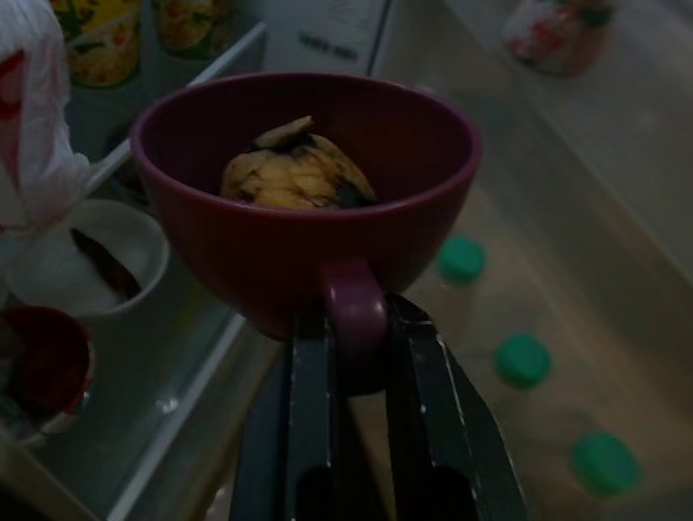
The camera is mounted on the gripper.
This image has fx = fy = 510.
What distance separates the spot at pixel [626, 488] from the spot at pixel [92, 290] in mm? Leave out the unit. 465
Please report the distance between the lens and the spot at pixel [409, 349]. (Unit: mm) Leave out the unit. 83
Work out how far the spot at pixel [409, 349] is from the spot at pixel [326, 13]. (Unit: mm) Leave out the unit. 476
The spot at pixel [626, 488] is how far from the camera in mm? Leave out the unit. 253
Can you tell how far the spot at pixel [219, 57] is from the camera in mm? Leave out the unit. 458
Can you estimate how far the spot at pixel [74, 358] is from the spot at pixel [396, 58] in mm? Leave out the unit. 398
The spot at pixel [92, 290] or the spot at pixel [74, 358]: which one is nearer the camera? spot at pixel [74, 358]
